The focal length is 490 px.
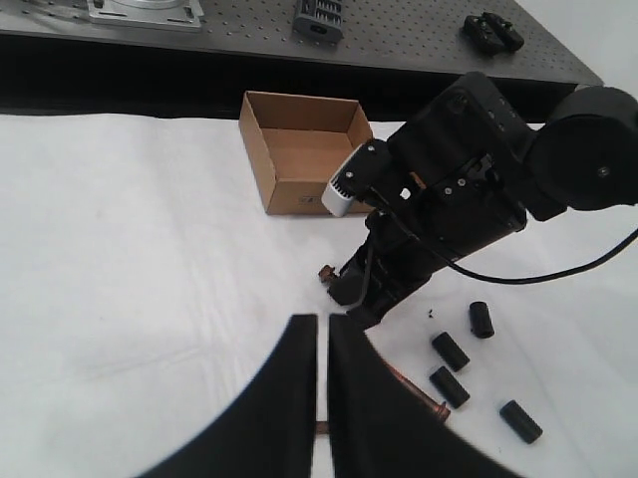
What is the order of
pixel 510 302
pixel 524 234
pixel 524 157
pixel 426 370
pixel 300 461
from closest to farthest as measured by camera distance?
pixel 300 461 < pixel 524 157 < pixel 426 370 < pixel 510 302 < pixel 524 234

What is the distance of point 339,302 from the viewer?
440 millimetres

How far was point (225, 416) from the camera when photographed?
0.07 m

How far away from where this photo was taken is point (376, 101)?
2.423ft

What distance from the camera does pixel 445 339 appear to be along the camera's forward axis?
45.5cm

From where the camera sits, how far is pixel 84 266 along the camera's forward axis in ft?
1.36

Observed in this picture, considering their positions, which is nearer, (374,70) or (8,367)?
(8,367)

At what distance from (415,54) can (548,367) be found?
48.6 centimetres

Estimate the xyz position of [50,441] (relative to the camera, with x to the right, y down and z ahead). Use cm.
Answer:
(-17.7, 14.7, 32.6)

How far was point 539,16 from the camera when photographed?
102.3 centimetres

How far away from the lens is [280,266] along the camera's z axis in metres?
0.47

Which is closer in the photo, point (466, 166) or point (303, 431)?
point (303, 431)

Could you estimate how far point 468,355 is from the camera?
1.536 ft

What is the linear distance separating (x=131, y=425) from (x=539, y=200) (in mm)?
311

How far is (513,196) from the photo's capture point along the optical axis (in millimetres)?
313

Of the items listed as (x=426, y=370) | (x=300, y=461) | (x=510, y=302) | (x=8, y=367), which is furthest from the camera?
(x=510, y=302)

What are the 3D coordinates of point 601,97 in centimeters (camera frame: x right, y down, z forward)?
(16.1, -6.9, 28.4)

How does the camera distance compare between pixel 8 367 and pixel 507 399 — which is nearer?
pixel 8 367

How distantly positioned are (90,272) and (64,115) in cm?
21.8

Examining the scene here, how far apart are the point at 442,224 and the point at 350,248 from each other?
0.18 metres

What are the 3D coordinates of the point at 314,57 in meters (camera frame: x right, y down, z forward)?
(-0.007, -0.213, 0.654)

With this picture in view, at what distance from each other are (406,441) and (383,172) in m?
0.28

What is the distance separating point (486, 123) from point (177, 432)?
295mm
